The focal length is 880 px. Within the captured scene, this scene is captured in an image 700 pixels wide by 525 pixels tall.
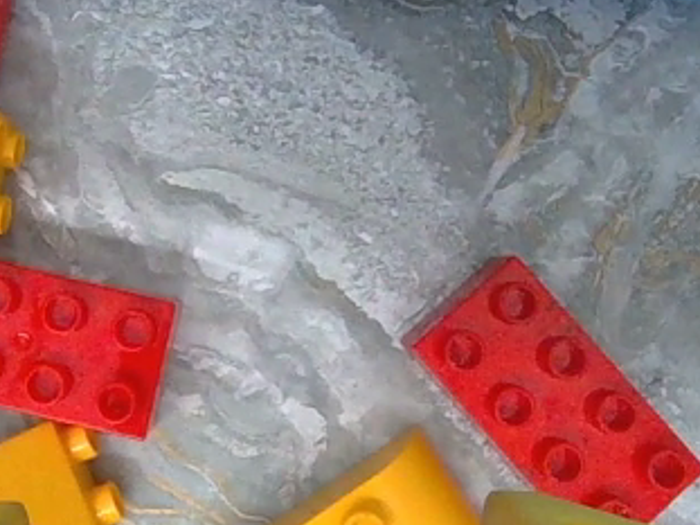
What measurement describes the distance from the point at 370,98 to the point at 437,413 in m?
0.079

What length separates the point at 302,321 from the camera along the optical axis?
217 mm

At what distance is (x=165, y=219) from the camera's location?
21.3 centimetres

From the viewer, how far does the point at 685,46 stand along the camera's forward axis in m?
0.228

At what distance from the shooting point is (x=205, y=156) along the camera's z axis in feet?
0.703

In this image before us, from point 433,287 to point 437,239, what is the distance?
0.038 ft

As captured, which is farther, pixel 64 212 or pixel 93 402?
pixel 64 212

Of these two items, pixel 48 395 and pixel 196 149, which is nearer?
pixel 48 395

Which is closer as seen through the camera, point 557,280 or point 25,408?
point 25,408

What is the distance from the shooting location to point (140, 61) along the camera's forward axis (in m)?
0.213

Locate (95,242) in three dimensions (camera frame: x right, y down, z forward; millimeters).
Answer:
(-63, -5, 211)

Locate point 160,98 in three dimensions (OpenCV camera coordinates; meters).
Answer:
(-0.047, -0.041, 0.213)

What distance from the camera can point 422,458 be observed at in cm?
20.7

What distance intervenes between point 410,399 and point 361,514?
0.034 metres

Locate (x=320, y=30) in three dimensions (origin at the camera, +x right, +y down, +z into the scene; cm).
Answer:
(-0.7, -5.8, 21.8)

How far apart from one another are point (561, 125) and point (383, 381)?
0.254 ft

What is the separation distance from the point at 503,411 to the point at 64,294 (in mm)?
101

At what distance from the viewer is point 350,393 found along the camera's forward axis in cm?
21.8

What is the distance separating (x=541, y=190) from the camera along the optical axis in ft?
0.732

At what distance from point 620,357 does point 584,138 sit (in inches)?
2.14

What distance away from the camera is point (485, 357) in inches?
7.93
